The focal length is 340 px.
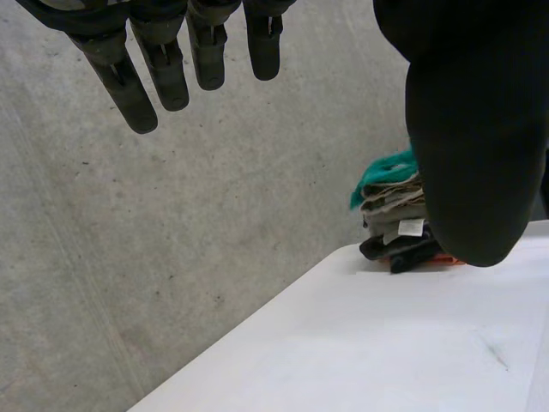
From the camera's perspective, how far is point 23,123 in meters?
0.549

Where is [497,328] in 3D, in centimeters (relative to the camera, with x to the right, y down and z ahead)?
(27.8, 14.9, 41.7)

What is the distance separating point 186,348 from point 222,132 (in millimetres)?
486

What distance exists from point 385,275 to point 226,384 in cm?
37.3

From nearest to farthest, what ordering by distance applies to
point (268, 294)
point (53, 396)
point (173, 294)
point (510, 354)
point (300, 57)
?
point (510, 354) → point (53, 396) → point (173, 294) → point (268, 294) → point (300, 57)

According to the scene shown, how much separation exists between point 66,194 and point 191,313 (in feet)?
1.062

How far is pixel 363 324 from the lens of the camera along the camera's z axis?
541mm

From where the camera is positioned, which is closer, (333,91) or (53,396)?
(53,396)

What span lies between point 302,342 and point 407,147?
1.128 meters

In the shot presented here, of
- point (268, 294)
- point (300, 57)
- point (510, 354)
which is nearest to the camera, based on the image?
point (510, 354)

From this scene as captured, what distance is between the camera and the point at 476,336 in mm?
416

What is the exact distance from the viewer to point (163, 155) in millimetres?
701

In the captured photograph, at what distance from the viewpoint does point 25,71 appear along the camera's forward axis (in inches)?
22.17

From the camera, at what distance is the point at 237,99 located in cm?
85.8

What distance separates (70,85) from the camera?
60.5 cm

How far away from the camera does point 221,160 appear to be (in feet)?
2.609

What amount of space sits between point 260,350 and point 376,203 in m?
0.356

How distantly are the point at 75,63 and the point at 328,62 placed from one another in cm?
80.5

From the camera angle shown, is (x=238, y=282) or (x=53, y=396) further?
(x=238, y=282)

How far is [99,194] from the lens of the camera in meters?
0.609

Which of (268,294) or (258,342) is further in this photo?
(268,294)

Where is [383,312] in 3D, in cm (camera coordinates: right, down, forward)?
(17.9, 17.0, 55.5)

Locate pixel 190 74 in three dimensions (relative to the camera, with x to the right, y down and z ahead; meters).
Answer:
(-0.195, -0.310, 0.773)
